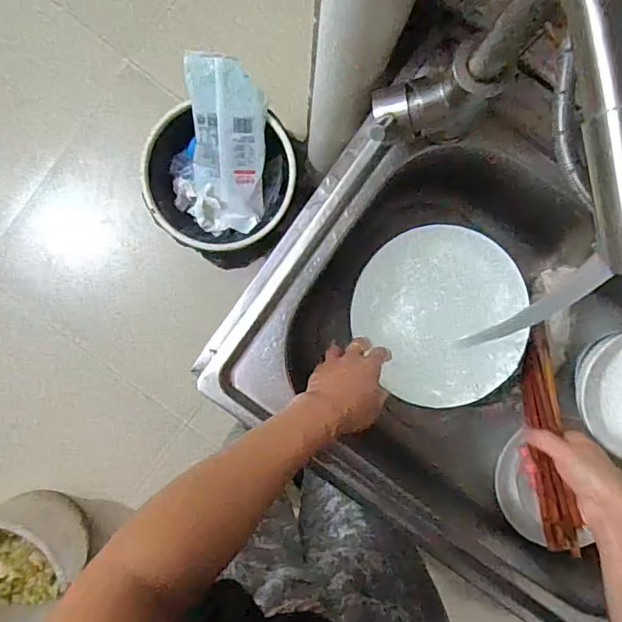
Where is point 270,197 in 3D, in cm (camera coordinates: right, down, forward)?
(-7.4, -20.6, 93.8)

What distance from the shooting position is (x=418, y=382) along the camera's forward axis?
0.549 metres

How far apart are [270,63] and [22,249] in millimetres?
737

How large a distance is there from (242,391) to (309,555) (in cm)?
25.6

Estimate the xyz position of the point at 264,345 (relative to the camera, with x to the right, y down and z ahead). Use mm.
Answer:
(-42, 31, 474)

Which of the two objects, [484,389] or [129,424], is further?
[129,424]

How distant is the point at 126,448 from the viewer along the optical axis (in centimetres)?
126.9

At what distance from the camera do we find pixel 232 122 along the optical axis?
84.6 centimetres

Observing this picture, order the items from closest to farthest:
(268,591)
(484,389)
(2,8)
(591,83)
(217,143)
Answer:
(591,83), (268,591), (484,389), (217,143), (2,8)

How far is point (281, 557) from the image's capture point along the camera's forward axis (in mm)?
565

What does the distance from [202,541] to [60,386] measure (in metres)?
1.063

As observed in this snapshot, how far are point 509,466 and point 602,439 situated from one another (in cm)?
10.0

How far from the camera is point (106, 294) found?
1202mm

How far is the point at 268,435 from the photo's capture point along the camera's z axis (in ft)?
1.271

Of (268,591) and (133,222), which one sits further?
(133,222)

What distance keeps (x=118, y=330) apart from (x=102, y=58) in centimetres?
61.0

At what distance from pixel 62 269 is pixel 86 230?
107 millimetres

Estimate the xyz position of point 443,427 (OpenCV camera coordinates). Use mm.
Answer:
(163, 143, 637)

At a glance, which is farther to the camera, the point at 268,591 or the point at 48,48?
the point at 48,48

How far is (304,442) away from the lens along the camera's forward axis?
0.391 metres

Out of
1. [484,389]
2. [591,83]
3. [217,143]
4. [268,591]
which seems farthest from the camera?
[217,143]

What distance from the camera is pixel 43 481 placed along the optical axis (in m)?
1.209

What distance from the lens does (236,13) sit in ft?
3.977
